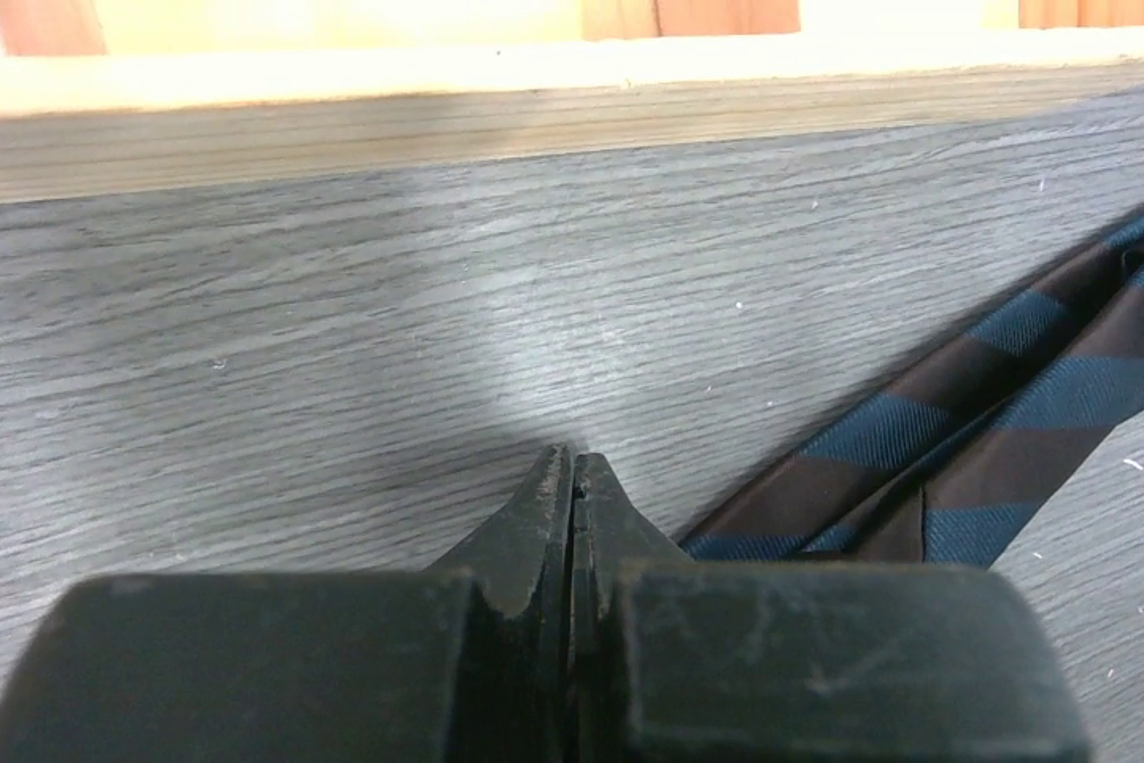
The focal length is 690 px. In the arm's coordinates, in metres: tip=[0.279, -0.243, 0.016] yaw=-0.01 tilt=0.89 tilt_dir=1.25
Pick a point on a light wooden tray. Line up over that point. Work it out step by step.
Light wooden tray: pixel (83, 96)
Where the gripper would land: (564, 465)
Error right in the picture ≈ -0.076 m
Error up in the picture ≈ 0.052 m
Picture right, in the arm's axes = (cos(yaw), sin(yaw)) = (cos(-0.01), sin(-0.01)) = (1.000, -0.010)
Picture up, in the arm's axes = (-sin(yaw), cos(yaw)) = (0.010, 1.000)
Move = error right · picture right + error up · picture up = -0.076 · (1.000, -0.010) + 0.052 · (0.010, 1.000) = (-0.075, 0.053) m
Goal = tip + move = (0.279, -0.243) + (-0.075, 0.053) = (0.204, -0.190) m
Distance to move = √((-0.075)² + 0.053²) = 0.092 m
Lined up before moving (within 0.02 m)? 0.092 ≥ 0.02, so no
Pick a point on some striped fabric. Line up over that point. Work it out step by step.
Striped fabric: pixel (925, 477)
Where the gripper would land: (564, 465)
Error right in the picture ≈ 0.097 m
Error up in the picture ≈ -0.007 m
Picture right, in the arm's axes = (cos(yaw), sin(yaw)) = (cos(-0.01), sin(-0.01)) = (1.000, -0.010)
Picture up, in the arm's axes = (-sin(yaw), cos(yaw)) = (0.010, 1.000)
Move = error right · picture right + error up · picture up = 0.097 · (1.000, -0.010) + (-0.007) · (0.010, 1.000) = (0.097, -0.008) m
Goal = tip + move = (0.279, -0.243) + (0.097, -0.008) = (0.376, -0.251) m
Distance to move = √(0.097² + (-0.008)²) = 0.097 m
Lined up before moving (within 0.02 m)? 0.097 ≥ 0.02, so no
